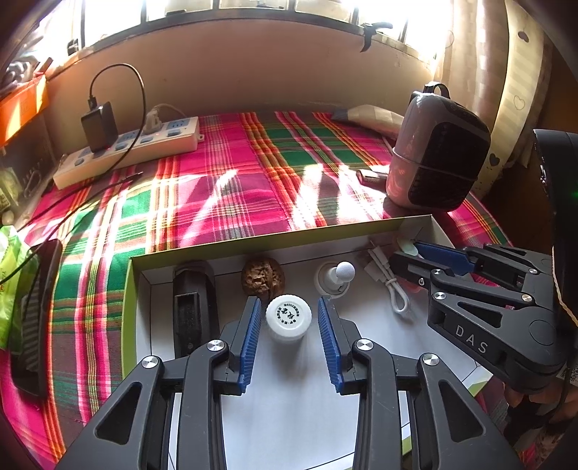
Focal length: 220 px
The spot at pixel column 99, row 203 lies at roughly 19 centimetres from the camera.
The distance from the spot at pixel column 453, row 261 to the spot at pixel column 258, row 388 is 16 centimetres.
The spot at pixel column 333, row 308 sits 10 centimetres from the camera.
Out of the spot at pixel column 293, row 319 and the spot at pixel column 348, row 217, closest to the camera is the spot at pixel column 293, row 319.
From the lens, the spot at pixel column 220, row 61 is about 29 centimetres away.
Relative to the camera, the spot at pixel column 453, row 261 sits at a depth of 13 centimetres.
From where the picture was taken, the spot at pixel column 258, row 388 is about 11 centimetres away.
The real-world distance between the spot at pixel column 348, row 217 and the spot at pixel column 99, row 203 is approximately 28 centimetres.
